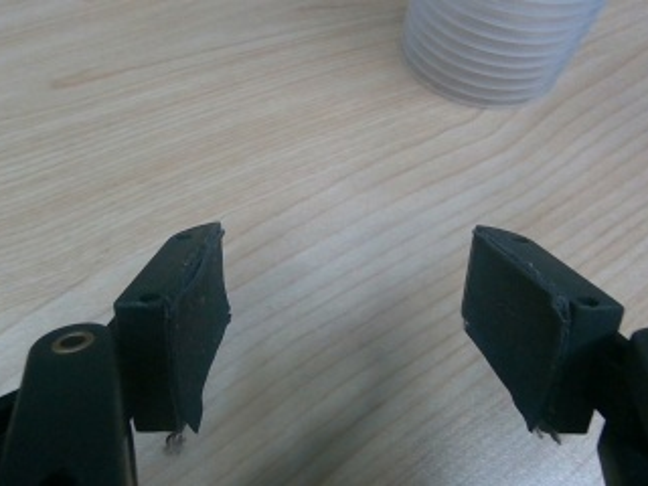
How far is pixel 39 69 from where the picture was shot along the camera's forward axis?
17.5cm

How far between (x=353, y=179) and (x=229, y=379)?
81 millimetres

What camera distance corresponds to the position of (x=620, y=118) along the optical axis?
18.8cm

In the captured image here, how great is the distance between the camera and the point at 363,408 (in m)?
0.12

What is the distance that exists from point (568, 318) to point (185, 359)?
0.06 meters

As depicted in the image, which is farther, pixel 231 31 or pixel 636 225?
pixel 231 31

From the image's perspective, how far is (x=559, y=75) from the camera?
0.20 metres

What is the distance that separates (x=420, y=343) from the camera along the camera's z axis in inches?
5.00

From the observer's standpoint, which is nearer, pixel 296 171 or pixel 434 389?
pixel 434 389

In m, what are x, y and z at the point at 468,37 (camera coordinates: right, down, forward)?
(0.053, -0.075, 0.162)

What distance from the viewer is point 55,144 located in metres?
0.15

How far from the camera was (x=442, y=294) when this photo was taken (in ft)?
0.45

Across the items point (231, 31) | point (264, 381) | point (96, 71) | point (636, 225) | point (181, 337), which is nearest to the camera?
point (181, 337)

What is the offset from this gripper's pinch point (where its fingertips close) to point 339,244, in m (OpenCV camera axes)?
(0.000, -0.007, 0.029)

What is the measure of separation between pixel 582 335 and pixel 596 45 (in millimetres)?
202

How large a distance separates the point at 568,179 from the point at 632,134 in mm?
43

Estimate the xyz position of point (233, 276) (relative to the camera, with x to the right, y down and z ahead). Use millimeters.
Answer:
(-28, 10, 133)

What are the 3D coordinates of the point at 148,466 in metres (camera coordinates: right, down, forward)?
(-0.042, 0.054, 0.104)

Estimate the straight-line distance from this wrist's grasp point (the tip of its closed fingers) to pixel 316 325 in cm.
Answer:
2.2

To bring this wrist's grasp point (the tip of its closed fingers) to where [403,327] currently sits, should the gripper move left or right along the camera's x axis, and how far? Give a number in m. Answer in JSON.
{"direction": "right", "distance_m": 0.018}

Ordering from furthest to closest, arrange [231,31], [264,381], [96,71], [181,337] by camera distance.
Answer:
[231,31], [96,71], [264,381], [181,337]

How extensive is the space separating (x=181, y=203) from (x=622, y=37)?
22.6 centimetres

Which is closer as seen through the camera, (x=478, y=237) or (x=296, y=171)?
(x=478, y=237)

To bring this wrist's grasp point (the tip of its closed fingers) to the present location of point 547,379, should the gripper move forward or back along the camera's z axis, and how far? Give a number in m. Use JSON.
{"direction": "back", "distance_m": 0.040}

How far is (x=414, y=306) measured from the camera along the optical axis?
133mm

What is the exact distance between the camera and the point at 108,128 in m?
0.16

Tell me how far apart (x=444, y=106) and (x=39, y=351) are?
0.548ft
